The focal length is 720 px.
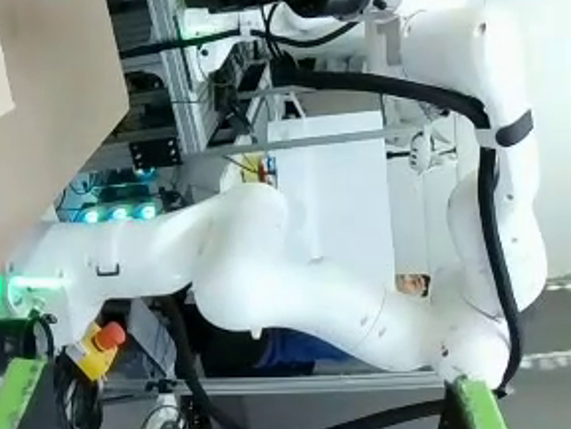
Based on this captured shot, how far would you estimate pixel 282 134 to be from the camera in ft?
7.507

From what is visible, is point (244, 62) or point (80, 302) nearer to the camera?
point (80, 302)

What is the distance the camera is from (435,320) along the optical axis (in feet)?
2.912

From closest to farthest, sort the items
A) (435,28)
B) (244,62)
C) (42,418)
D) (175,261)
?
(42,418), (435,28), (175,261), (244,62)

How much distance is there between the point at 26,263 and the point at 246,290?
1.046 feet

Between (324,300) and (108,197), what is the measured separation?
1.535 meters

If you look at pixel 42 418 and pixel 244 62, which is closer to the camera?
pixel 42 418

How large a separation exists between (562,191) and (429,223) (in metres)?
0.755

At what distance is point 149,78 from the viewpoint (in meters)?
2.200

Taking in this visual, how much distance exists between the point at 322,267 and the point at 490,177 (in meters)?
0.261

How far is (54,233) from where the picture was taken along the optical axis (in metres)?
0.958

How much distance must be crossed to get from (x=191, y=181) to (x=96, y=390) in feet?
3.816

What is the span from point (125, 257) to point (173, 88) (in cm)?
105.2

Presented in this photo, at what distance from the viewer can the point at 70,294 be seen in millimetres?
952

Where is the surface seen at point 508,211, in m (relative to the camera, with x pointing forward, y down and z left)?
(0.767, -0.003, -0.246)

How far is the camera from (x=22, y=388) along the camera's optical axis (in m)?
0.123

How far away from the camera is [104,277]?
93.8 centimetres

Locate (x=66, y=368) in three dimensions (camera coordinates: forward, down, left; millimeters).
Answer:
(1082, 245, 342)

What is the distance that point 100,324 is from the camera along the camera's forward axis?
111.3 cm

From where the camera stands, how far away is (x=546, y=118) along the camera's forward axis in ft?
11.562

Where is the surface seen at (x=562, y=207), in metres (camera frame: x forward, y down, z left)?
(3.743, -0.035, -1.515)

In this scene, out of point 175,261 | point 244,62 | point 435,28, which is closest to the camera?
point 435,28
